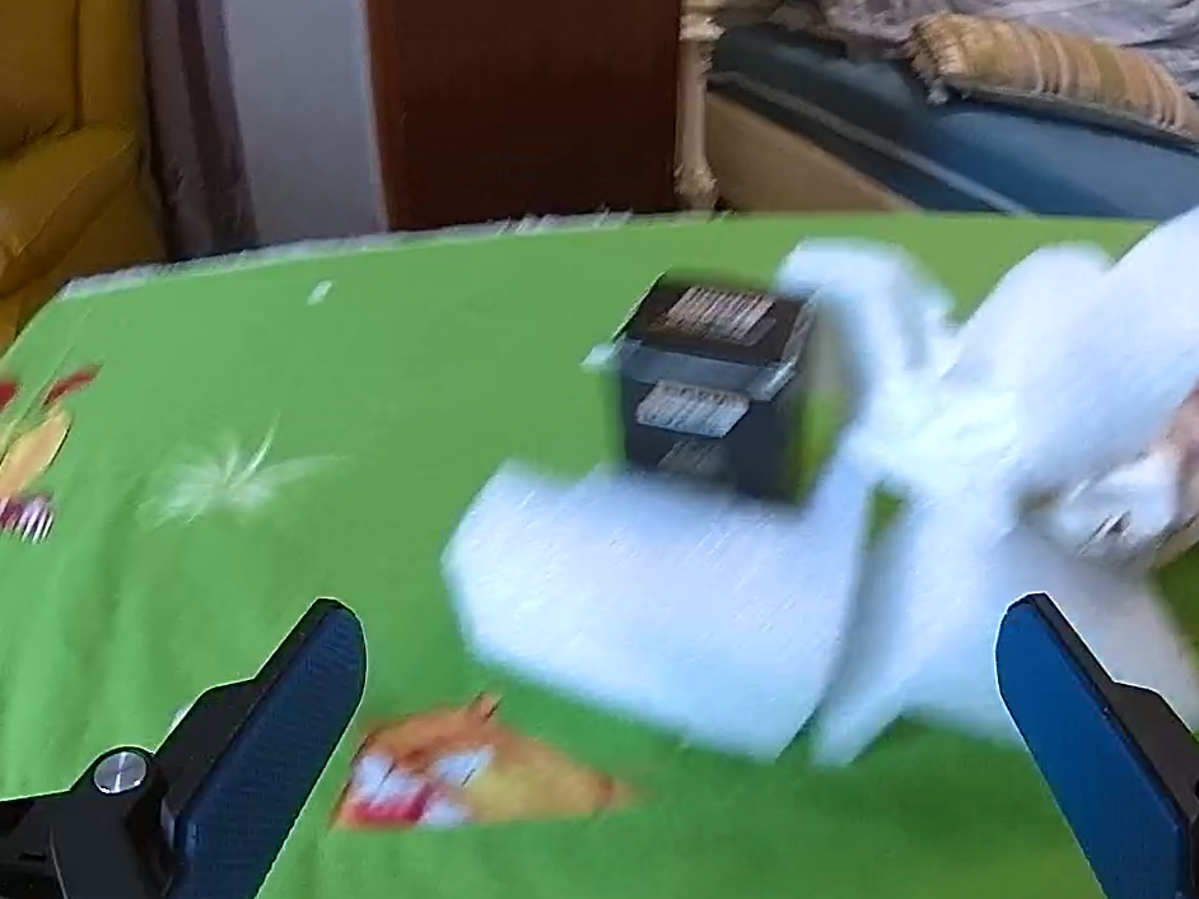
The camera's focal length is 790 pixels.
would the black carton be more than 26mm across yes
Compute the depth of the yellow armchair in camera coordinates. approximately 940mm
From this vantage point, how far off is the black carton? approximately 165mm
